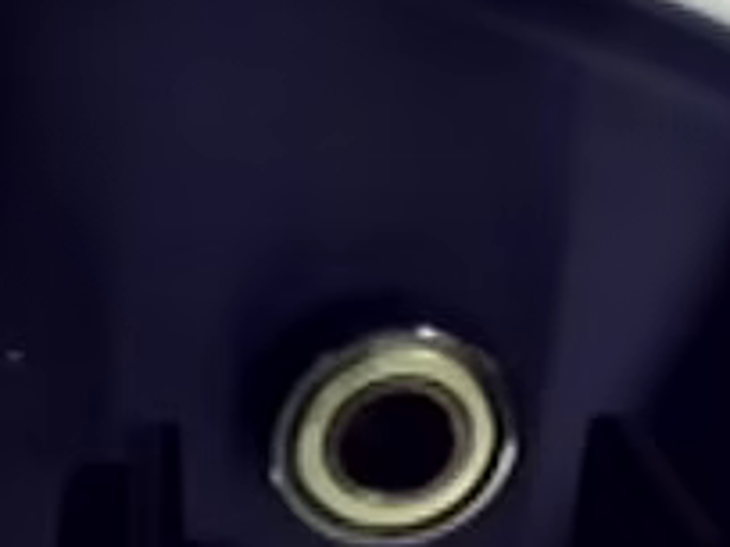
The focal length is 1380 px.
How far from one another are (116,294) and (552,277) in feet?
0.20

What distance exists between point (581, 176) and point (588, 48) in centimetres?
1.8

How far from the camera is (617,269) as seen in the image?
0.630 ft

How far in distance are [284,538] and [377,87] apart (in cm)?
6.9

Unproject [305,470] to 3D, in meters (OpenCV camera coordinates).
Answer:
(-0.008, 0.026, 0.183)

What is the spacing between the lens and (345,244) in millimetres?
184

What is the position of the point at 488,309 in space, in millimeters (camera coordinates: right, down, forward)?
(17, 5, 191)

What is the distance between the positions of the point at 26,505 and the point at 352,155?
68 millimetres

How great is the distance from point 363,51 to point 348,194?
0.064 ft

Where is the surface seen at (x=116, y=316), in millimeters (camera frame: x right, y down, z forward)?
(-33, 6, 183)

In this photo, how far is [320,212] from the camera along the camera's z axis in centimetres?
18.2

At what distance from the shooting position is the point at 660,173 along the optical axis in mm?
188

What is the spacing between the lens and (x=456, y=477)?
0.19 m

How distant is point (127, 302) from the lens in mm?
182

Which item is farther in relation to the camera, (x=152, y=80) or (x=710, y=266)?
(x=710, y=266)

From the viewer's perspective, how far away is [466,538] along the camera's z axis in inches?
8.12

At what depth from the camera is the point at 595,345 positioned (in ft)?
0.64

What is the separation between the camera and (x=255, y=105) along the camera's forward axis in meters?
0.17

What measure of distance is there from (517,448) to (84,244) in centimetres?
7.0
